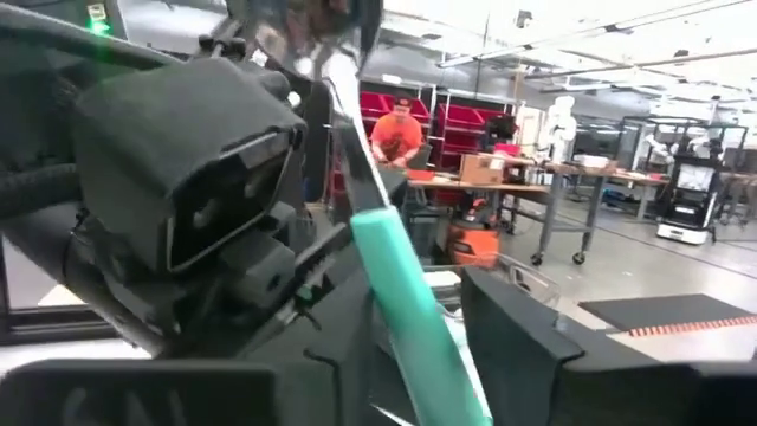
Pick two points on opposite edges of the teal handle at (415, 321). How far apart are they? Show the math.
Physical size ≈ 1.3 cm
Edge pixels: (391, 332), (437, 312)
Size in the image = √((437 - 391)² + (332 - 312)²) = 50 px
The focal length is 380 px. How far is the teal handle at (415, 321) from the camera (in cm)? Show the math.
Depth = focal length · physical size / size in the image = 380 · 1.3 / 50 = 9.9 cm
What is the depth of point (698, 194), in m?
4.827
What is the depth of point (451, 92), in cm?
502.0
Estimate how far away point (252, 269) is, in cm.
13.0
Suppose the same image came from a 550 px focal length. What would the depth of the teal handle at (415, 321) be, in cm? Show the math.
Depth = focal length · physical size / size in the image = 550 · 1.3 / 50 = 14.3 cm
